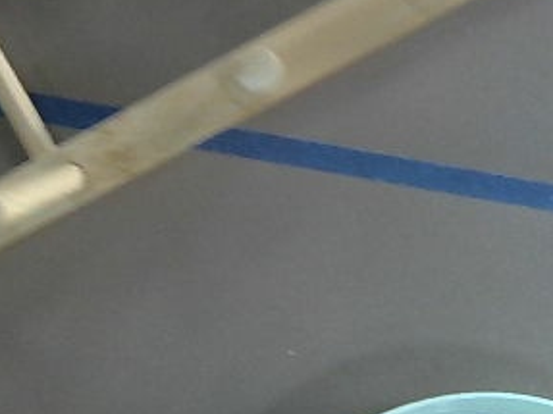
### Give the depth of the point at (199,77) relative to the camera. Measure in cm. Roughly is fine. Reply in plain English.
I'd estimate 27 centimeters.

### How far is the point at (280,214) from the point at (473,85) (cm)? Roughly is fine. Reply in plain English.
Around 8 centimeters.

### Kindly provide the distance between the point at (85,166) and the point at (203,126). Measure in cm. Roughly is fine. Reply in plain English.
Straight line: 4 centimeters.

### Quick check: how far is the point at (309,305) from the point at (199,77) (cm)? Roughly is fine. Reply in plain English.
Straight line: 9 centimeters.

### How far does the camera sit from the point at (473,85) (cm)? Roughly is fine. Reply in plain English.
It's about 31 centimeters away.

